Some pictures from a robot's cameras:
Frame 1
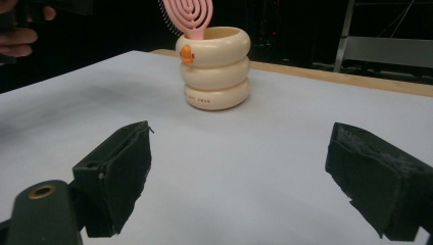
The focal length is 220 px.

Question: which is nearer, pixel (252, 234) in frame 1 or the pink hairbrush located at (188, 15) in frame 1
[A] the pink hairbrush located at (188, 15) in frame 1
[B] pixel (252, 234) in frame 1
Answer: [B]

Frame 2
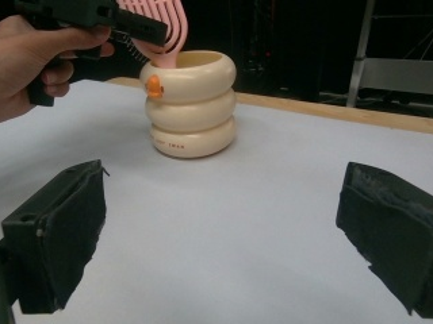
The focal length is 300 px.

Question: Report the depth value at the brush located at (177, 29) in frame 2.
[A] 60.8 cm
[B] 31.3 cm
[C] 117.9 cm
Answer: [B]

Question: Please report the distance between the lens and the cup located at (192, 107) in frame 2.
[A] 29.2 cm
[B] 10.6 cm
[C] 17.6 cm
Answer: [A]

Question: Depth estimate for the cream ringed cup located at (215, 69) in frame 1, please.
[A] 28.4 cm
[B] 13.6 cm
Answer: [A]

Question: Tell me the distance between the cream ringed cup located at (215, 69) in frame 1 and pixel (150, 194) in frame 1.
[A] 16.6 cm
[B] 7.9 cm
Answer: [A]

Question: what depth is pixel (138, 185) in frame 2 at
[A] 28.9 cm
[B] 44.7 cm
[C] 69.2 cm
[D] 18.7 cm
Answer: [A]

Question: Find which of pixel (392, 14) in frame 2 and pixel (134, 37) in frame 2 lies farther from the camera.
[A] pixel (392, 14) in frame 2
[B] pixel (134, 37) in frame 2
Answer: [A]

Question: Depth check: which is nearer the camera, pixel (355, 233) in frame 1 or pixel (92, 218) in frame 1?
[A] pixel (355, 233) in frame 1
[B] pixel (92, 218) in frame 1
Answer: [B]

